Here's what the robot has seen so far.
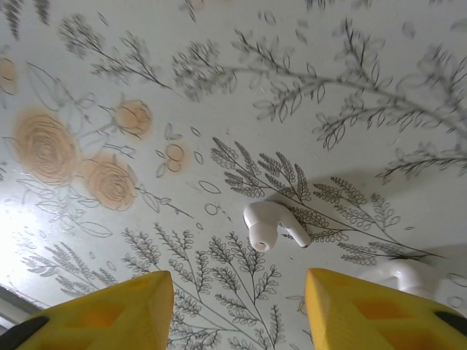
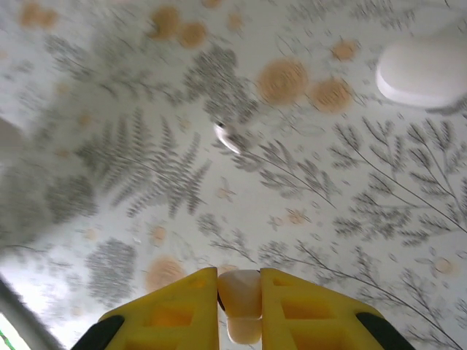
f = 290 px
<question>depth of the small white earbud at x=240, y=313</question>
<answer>0.086 metres</answer>
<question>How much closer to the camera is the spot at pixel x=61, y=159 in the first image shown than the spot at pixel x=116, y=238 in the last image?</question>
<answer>0.114 metres</answer>
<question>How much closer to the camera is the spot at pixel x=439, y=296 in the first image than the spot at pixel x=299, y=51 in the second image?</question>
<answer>0.109 metres</answer>
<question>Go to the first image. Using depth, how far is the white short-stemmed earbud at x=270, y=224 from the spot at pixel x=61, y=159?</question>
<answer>0.117 metres</answer>
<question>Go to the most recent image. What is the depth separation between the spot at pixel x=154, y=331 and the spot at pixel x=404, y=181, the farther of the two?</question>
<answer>0.136 metres</answer>
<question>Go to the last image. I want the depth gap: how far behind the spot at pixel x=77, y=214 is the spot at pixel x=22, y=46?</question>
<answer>0.076 metres</answer>
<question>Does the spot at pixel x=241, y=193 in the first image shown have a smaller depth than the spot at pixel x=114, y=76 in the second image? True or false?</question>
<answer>true</answer>
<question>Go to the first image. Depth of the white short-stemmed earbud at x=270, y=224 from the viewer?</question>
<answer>0.117 metres</answer>
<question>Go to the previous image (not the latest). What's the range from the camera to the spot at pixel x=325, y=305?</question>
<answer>0.075 metres</answer>
